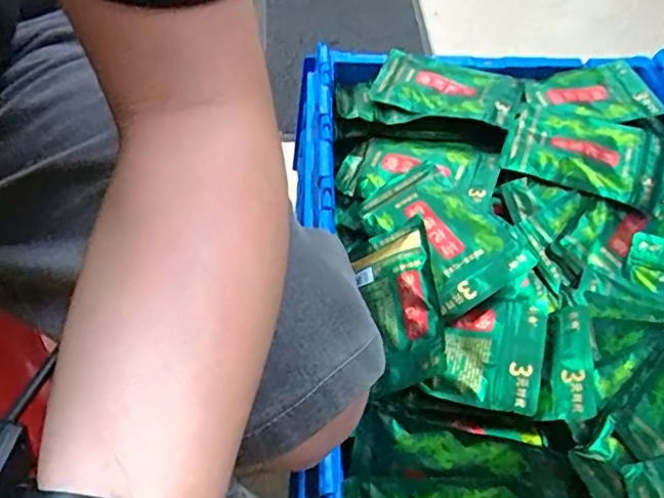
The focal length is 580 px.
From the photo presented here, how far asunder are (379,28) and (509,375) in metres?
1.180

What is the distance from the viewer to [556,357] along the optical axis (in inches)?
17.59

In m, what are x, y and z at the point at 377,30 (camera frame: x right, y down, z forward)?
(0.113, -0.540, 1.434)

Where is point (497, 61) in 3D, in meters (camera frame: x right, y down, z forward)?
(0.187, -0.211, 0.655)

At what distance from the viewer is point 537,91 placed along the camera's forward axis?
2.068ft

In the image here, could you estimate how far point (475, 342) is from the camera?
46.7 centimetres

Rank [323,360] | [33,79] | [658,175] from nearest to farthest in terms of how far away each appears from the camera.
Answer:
[323,360]
[33,79]
[658,175]

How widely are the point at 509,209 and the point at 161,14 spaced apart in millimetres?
427

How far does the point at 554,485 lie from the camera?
404 mm

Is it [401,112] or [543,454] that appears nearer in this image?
[543,454]

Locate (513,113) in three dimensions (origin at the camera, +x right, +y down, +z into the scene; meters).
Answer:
(0.189, -0.141, 0.603)

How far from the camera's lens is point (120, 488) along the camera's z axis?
0.164 m

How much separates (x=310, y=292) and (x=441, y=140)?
0.390 m

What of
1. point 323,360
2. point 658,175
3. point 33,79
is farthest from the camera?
point 658,175

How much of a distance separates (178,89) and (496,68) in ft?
1.659

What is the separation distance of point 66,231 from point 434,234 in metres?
0.310

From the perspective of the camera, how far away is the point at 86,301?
20.8 centimetres

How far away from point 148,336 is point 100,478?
0.139 ft

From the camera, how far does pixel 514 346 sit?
0.457 m

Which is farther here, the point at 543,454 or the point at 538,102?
the point at 538,102

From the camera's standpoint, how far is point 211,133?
0.223m

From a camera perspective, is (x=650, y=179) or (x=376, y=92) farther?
(x=376, y=92)

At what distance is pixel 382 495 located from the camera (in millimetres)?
431
